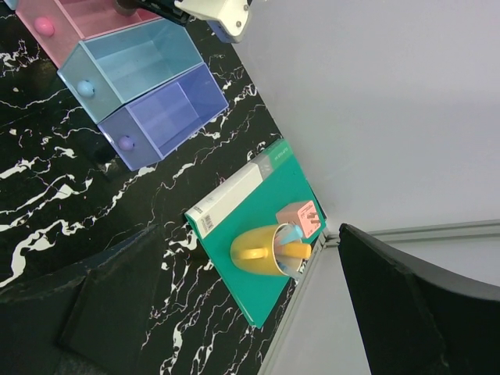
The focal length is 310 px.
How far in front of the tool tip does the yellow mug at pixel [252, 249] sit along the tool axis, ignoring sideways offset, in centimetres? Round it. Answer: 14 cm.
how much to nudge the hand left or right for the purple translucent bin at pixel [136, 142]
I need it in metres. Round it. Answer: 0.14 m to the left.
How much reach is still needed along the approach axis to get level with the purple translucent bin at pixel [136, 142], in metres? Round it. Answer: 0.21 m.
